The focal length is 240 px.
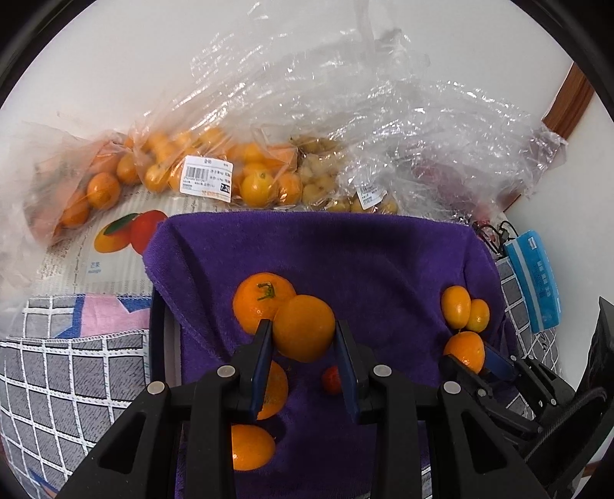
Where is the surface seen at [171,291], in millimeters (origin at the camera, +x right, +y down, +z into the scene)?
(-83, 16, 133)

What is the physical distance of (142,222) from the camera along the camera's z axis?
0.597 feet

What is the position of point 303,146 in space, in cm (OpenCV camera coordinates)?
(0.0, -12.8, 22.8)

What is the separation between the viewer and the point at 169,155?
0.184m

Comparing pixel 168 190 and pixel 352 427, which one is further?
pixel 168 190

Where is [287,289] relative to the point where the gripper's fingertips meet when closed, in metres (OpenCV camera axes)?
(-0.009, -0.020, 0.015)

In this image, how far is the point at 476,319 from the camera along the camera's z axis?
0.183 metres

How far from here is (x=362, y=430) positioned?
0.139m

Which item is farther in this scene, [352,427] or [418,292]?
[418,292]

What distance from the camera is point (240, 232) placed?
16.9cm

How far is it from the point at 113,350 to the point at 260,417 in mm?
121

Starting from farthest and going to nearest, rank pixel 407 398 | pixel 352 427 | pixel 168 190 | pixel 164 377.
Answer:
pixel 168 190, pixel 352 427, pixel 164 377, pixel 407 398

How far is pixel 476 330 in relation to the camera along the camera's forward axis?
0.184m

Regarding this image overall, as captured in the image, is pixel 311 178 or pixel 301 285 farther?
pixel 311 178

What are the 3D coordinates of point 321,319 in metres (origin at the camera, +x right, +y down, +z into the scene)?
(0.008, 0.024, 0.106)

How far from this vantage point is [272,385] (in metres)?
0.120

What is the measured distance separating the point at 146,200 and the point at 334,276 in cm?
20.2

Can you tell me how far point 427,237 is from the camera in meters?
0.215

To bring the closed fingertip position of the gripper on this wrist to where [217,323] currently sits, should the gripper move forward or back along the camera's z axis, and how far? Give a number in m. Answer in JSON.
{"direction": "forward", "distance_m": 0.022}

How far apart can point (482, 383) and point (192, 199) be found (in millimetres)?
289

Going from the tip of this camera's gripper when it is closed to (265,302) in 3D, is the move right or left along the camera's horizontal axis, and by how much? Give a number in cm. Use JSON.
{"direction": "left", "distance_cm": 2.2}

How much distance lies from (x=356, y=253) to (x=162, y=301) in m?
0.159

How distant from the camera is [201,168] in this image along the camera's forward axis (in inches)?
7.26

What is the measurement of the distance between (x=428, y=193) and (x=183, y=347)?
273 millimetres

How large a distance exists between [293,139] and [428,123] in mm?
134

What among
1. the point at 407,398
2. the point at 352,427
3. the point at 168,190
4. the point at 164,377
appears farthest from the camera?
the point at 168,190

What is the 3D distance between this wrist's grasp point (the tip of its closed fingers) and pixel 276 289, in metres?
0.028
